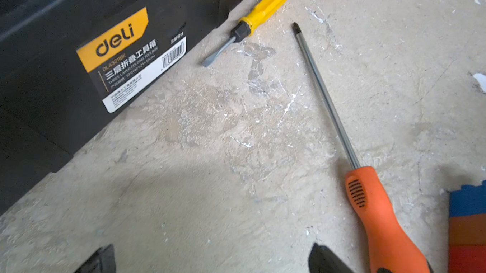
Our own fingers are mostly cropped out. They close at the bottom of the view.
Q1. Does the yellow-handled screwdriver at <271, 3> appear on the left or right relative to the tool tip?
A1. right

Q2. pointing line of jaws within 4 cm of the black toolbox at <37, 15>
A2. no

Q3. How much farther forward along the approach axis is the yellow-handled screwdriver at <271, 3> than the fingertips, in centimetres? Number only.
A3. 20.8

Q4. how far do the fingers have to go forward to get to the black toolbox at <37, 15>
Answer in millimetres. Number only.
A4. 44

